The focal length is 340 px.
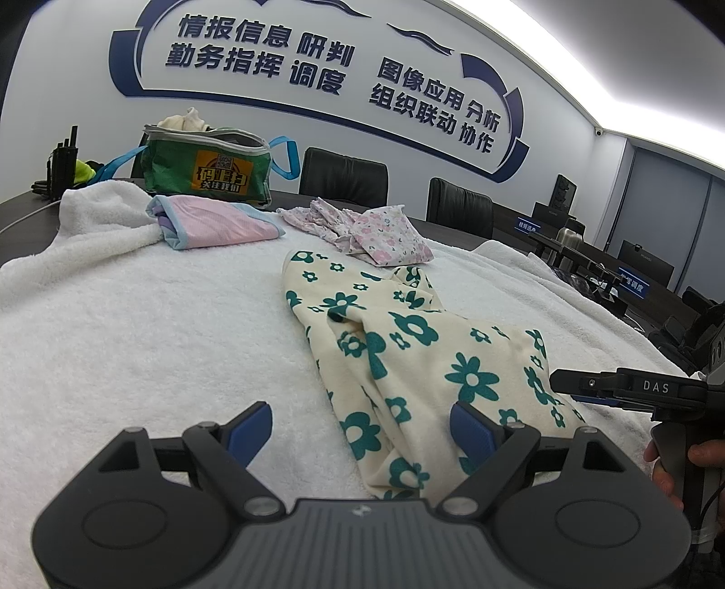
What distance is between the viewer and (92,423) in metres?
0.126

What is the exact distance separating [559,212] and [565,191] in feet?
3.820

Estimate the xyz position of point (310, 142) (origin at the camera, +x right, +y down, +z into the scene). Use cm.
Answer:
(-39.5, -144.0, 231.0)

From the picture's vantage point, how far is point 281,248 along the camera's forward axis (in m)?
0.444

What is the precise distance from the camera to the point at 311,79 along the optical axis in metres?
2.029

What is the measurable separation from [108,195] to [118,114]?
7.529ft

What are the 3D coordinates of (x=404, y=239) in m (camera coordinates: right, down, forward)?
(0.068, -0.140, 0.521)

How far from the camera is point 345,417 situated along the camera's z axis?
171 mm

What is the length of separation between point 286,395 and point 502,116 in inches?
143.69

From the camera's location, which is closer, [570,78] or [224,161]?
[224,161]

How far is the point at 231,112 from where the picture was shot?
6.400ft

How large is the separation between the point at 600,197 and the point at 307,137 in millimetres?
3650

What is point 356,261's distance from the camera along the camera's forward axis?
47.9 cm

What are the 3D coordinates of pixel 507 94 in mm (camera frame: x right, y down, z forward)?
(1492, -2388, 2598)

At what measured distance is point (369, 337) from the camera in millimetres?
167

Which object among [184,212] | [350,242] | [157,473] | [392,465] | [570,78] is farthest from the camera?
[570,78]

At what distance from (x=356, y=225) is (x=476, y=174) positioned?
307.5 centimetres

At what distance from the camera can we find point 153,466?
6.5 centimetres

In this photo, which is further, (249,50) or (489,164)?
(489,164)

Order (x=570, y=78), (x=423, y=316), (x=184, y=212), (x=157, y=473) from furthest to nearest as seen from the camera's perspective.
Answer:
(x=570, y=78) > (x=184, y=212) > (x=423, y=316) > (x=157, y=473)

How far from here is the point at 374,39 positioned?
1.974m

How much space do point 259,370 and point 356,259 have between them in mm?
309

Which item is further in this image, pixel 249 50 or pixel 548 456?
pixel 249 50
